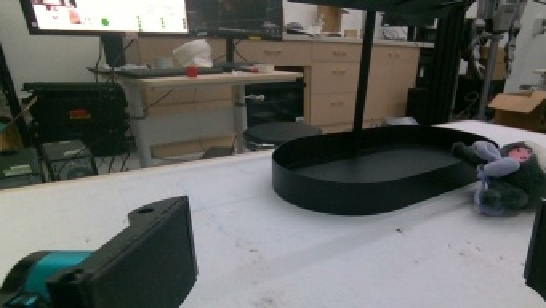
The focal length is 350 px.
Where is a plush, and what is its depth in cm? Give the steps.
Position in the image: (529, 174)
Edge pixels: (529, 141), (529, 206)
Span in the image = 206 - 141 = 65 px
Real span ≈ 5.8 cm
Depth = focal length · real span / span in the image = 350 · 5.8 / 65 = 31.2 cm
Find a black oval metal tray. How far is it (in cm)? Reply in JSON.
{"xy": [369, 172], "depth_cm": 39.8}
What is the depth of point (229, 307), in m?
0.19
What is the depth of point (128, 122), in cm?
239.5
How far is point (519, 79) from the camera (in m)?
3.65
